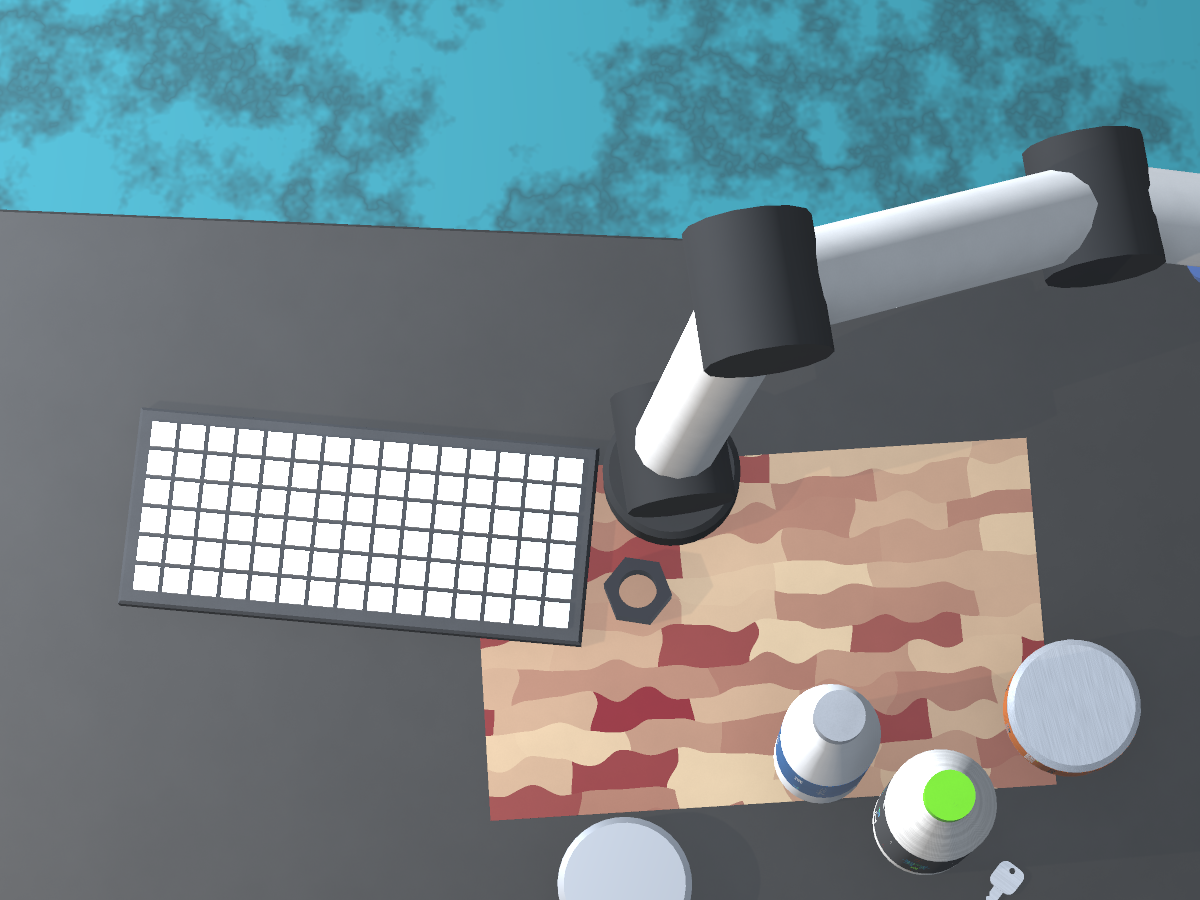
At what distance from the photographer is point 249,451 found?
91.66 inches

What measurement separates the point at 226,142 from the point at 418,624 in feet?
3.447

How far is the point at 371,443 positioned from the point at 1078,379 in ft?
1.525

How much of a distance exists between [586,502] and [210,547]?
245 millimetres

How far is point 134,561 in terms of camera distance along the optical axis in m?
2.318

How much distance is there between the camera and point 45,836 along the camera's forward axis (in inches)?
90.57

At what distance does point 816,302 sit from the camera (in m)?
1.825

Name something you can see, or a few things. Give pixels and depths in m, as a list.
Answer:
- bottle (826, 743): 2.102 m
- can (1071, 708): 2.273 m

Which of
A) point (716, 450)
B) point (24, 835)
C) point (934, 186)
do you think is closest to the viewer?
point (716, 450)

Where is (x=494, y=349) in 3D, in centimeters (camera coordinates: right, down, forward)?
(-6.9, -6.6, 235.7)

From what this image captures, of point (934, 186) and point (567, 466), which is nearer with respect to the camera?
point (567, 466)

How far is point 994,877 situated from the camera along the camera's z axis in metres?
2.285

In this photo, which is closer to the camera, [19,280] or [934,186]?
[19,280]

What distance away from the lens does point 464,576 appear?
231.1cm

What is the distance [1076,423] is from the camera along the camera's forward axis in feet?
7.689

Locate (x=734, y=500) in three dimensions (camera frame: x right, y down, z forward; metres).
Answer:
(0.087, 0.033, 2.312)

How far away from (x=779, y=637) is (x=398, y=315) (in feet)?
1.079

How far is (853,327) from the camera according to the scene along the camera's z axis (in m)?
2.357
